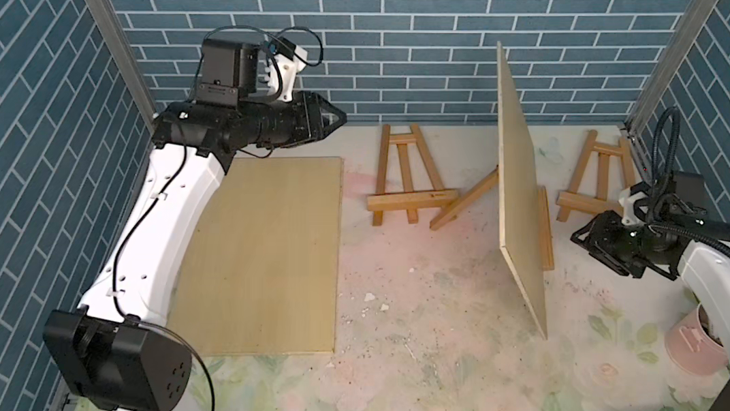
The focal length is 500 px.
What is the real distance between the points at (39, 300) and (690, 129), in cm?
128.8
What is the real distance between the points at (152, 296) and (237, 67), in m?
0.270
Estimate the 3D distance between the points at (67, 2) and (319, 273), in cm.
68.5
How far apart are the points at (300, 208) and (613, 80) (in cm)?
78.4
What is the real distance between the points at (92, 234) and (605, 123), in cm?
119.9
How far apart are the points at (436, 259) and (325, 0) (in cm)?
56.7
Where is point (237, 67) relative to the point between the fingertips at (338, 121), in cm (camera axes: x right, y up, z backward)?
-10.3, 4.7, 17.1
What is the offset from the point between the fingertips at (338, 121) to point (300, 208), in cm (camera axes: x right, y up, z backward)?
-10.4, -15.3, -30.5
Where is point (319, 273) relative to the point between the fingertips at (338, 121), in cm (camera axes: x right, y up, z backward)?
-5.5, -27.4, -22.2
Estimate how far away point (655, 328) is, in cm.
91.0
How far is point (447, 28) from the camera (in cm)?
105.7
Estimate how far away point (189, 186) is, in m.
0.496
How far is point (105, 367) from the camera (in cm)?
47.0
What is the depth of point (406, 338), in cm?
89.5
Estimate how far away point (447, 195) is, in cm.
105.0
